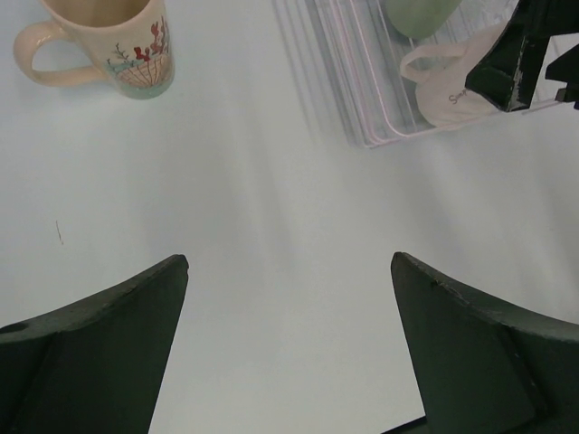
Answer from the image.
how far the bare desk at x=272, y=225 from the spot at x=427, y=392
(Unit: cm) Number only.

30.4

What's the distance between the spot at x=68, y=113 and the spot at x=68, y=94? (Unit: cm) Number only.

2.1

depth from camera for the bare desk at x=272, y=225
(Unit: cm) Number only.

40.5

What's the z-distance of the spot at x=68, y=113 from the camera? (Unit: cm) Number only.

38.0

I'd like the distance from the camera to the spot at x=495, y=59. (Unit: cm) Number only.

28.5

